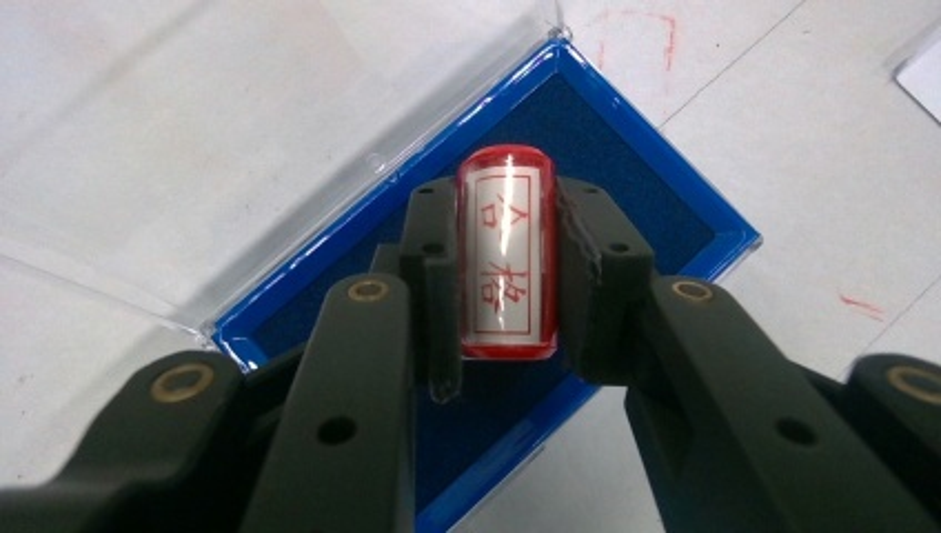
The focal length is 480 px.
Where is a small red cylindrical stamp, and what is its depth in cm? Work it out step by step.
Pixel: (507, 267)
Endpoints: (506, 145), (506, 358)
Apparent size = 358 - 145 = 213 px
Actual size: about 4.8 cm
Distance = focal length * actual size / apparent size = 480 * 4.8 / 213 = 10.8 cm
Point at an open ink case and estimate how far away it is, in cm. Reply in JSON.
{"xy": [669, 212], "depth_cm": 13.6}
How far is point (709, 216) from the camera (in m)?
0.135
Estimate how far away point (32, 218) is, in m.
0.152
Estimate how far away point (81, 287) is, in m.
0.149
